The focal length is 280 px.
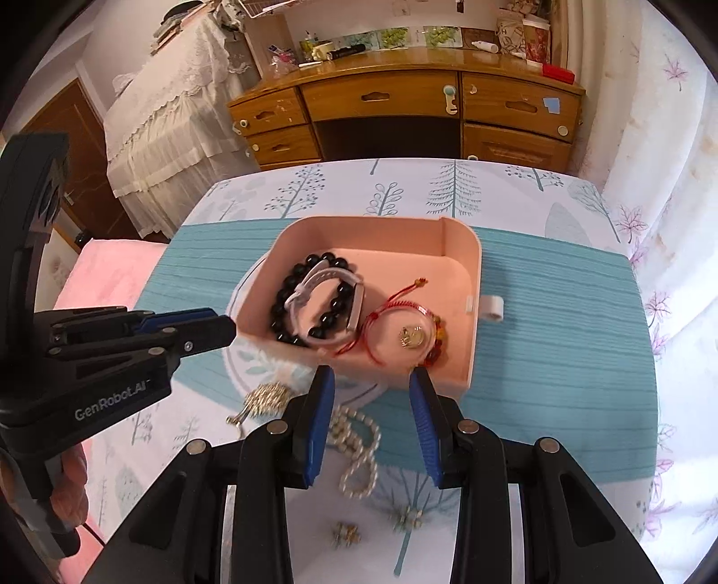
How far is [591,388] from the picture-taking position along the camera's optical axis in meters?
0.162

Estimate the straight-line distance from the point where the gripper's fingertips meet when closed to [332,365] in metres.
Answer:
0.066

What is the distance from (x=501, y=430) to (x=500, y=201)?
0.247m

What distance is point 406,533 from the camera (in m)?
0.143

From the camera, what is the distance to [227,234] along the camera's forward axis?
345 mm

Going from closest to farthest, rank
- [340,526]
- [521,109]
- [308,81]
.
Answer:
[340,526], [521,109], [308,81]

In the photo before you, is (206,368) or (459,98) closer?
(206,368)

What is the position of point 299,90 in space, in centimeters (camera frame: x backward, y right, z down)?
(-67.2, -23.3, -71.6)

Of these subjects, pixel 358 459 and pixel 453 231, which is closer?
pixel 358 459

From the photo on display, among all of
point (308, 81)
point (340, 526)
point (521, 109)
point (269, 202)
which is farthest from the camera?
point (308, 81)

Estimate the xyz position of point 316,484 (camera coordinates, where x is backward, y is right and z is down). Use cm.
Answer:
(-17.2, -4.0, 12.9)

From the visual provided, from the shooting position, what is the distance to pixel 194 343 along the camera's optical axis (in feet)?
0.403

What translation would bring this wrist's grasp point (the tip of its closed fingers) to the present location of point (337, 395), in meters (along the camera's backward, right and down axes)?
(-0.075, -0.027, 0.031)

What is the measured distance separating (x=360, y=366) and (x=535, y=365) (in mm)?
137

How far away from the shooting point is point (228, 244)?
33.1cm

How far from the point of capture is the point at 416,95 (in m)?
0.603

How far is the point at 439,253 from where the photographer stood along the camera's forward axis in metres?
0.247

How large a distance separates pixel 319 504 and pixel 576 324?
0.836 ft

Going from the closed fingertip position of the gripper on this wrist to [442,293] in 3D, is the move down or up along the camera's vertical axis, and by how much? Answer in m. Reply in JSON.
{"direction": "up", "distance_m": 0.050}

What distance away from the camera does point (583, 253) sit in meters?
0.223

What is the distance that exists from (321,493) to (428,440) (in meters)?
0.138

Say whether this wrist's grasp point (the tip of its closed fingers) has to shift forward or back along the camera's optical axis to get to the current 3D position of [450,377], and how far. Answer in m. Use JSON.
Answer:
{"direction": "forward", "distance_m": 0.062}

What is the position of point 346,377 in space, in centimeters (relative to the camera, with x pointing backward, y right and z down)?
(-21.1, -1.9, 5.3)

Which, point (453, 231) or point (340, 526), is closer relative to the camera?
point (340, 526)

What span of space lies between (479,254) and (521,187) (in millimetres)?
190

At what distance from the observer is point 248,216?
355mm

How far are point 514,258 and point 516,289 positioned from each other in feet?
0.116
